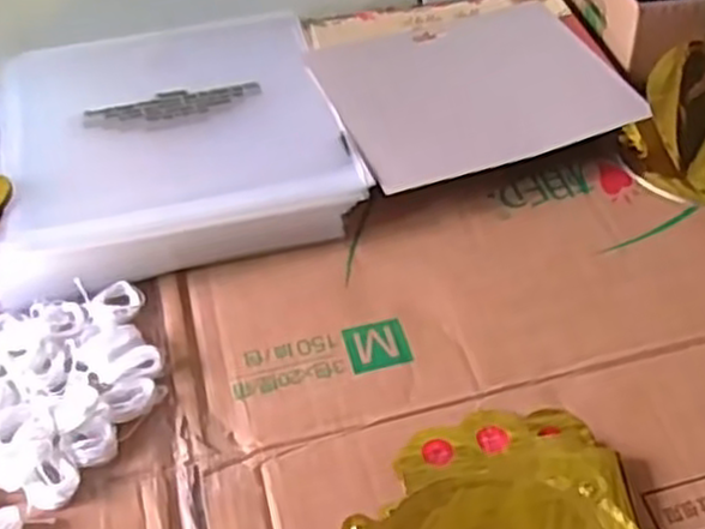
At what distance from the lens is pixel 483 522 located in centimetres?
40.6

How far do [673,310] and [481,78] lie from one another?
22.1 centimetres

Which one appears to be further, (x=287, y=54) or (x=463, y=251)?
(x=287, y=54)

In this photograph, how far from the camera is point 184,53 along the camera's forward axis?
0.666 m

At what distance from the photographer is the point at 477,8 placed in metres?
0.690

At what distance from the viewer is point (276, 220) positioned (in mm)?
543

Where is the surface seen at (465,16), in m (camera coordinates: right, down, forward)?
(0.088, -0.192, 0.685)

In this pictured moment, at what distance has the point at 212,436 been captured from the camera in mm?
456

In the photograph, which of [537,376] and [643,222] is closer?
[537,376]

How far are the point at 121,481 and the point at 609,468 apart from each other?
239 millimetres

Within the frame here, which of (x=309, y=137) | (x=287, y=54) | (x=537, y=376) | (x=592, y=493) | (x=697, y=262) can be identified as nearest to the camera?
(x=592, y=493)

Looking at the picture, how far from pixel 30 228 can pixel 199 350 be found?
0.413 ft

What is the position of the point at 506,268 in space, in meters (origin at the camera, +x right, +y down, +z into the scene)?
(0.093, 0.002, 0.527)

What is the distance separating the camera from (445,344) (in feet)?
1.595

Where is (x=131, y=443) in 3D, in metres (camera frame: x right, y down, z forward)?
(-0.113, 0.092, 0.459)

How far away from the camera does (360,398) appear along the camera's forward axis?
0.464 m

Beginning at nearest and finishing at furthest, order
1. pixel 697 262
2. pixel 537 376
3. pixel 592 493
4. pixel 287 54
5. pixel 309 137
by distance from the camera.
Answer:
pixel 592 493, pixel 537 376, pixel 697 262, pixel 309 137, pixel 287 54

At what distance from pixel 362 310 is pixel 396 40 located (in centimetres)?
24.9

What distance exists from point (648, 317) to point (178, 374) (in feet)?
0.874

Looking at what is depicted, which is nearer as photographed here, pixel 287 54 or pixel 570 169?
pixel 570 169

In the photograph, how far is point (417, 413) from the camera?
0.456 metres

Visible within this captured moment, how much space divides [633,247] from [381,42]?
9.84 inches

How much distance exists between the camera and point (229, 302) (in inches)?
20.55
